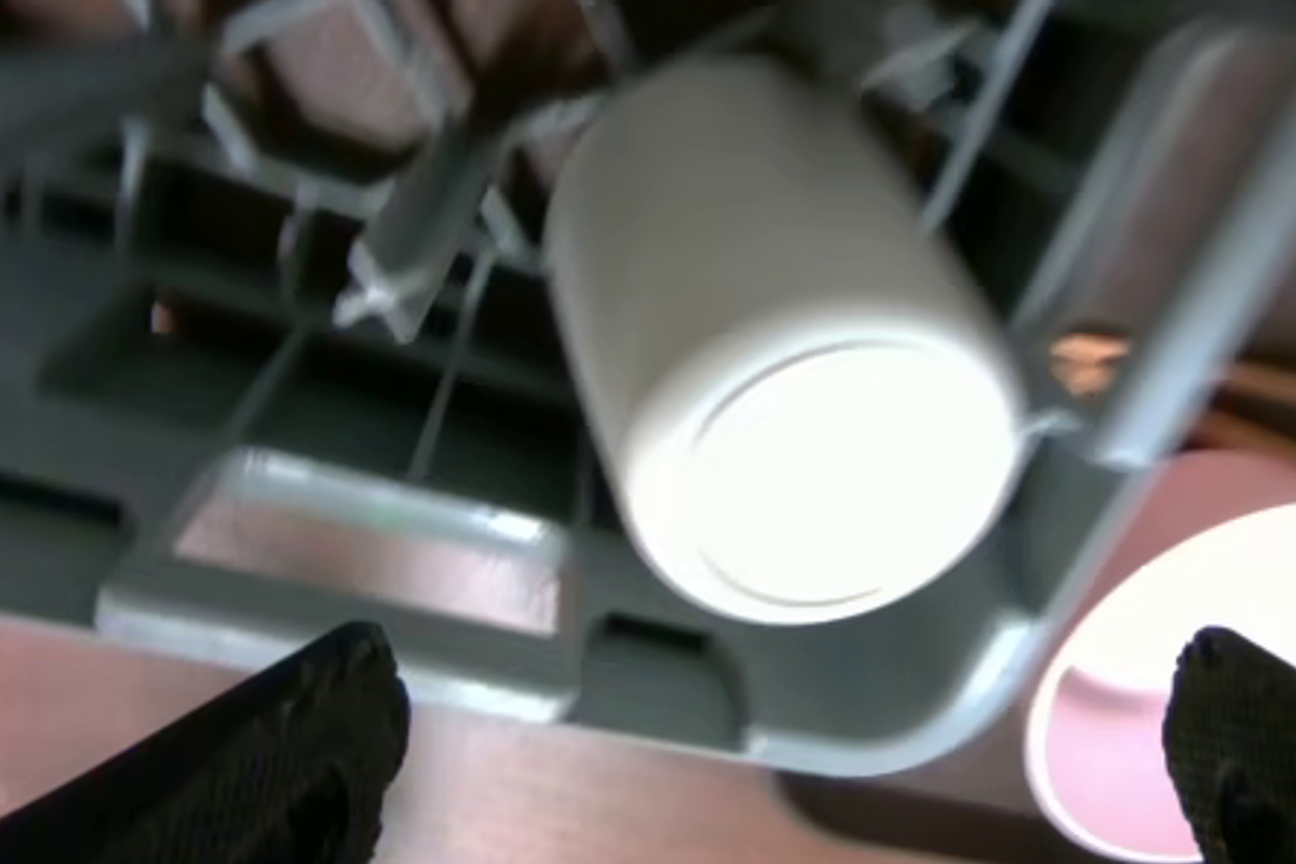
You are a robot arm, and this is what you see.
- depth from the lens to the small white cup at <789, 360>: 0.120 m
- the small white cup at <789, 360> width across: 0.058 m
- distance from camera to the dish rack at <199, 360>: 0.195 m
